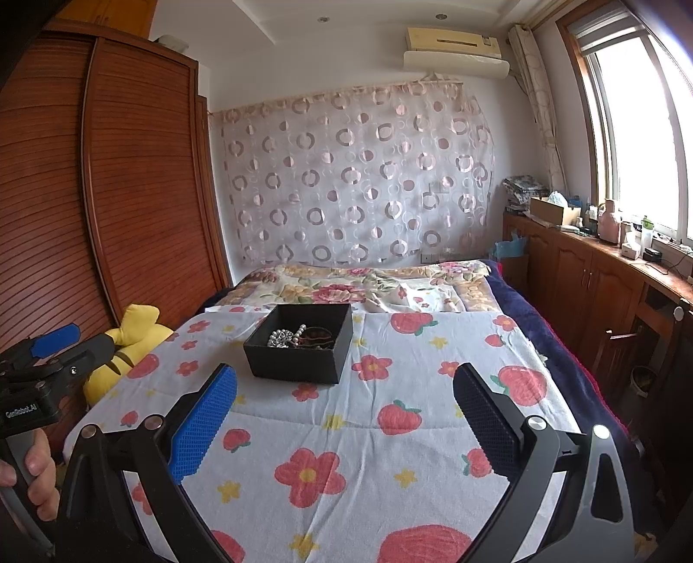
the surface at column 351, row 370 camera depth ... 0.4 metres.
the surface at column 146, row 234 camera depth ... 0.9 metres.
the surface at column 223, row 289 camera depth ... 1.4 metres.
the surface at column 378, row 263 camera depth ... 2.2 metres.
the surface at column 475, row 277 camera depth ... 1.2 metres.
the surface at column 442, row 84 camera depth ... 1.6 metres.
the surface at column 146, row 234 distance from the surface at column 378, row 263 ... 1.8 metres.
